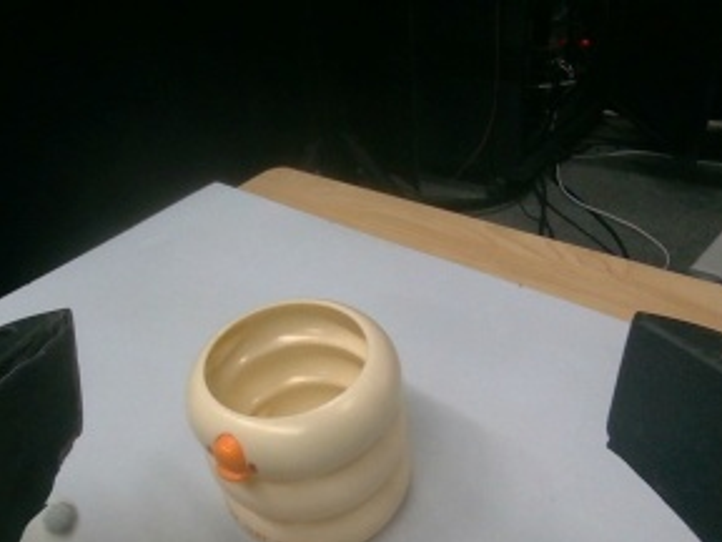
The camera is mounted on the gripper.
Operator: To get to the wooden strip, must the upright cup move right or left in the picture?
Robot: right
Operator: Moving the wooden strip toward the upright cup: up or down, as seen in the picture?
Robot: down
Operator: Would the upright cup be too wide to fit between fingers spread 14 centimetres apart? Answer yes or no.
Robot: no
Operator: Destination is the upright cup. Moving the wooden strip there: closer to the camera or farther from the camera?
Robot: closer
